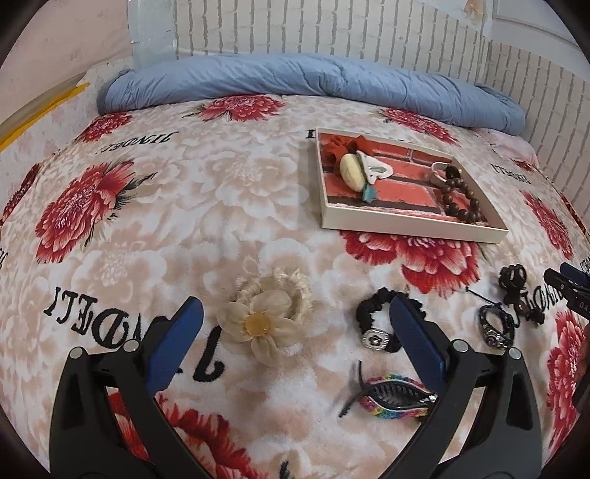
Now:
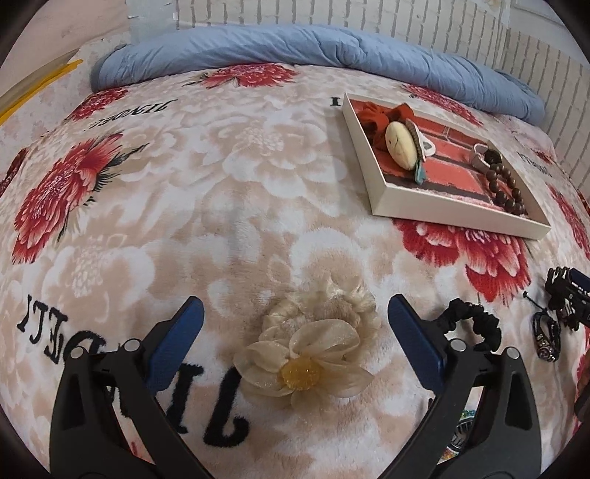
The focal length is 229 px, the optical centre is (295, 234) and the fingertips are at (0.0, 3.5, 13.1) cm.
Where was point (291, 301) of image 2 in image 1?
[255, 282]
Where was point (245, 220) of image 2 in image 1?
[229, 232]
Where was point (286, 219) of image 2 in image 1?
[257, 232]
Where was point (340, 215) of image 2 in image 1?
[297, 229]
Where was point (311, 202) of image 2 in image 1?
[277, 220]
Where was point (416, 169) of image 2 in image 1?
[364, 191]
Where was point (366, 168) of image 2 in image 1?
[321, 193]
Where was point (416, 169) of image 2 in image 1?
[363, 191]
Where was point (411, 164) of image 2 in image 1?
[360, 187]
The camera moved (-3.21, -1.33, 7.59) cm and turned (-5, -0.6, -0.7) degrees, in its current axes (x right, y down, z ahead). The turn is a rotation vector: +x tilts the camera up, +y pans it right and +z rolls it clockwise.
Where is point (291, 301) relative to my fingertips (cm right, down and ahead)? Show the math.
Match in image 1: (255, 282)
Lens distortion: small
With the camera's turn undone = (255, 282) rotated by (5, 0.6, 0.7) degrees = (258, 261)
Disparity in y = 261 - 301 = -40 px
Pixels from centre = 261 - 234 = 27 px
Depth = (focal length * move down - pixels from centre * move ahead) / disparity = (229 * (-1.33) - 27 * 7.59) / (-40) = (-304.57 - 204.93) / (-40) = -509.5 / (-40) = 12.7 cm
Right of the camera ≈ -0.2 cm
Down from the camera ≈ 3.9 cm
From the fingertips = (right, down, depth) - fingertips = (-0.2, 3.9, 12.7) - (0.0, 3.5, 13.1) = (-0.2, 0.4, -0.4) cm
Between the fingers? yes
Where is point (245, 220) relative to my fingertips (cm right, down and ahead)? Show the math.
Match in image 1: (229, 232)
Lens distortion: too large to triangulate
Depth by eye ≈ 17.5 cm
Right of the camera = (x - centre x) * depth / focal length = (245 - 295) * 17.5 / 229 = -3.8 cm
Down from the camera = (y - centre y) * depth / focal length = (220 - 234) * 17.5 / 229 = -1.1 cm
From the fingertips = (right, down, depth) - fingertips = (-3.8, -1.1, 17.5) - (0.0, 3.5, 13.1) = (-3.8, -4.6, 4.4) cm
Between the fingers? no
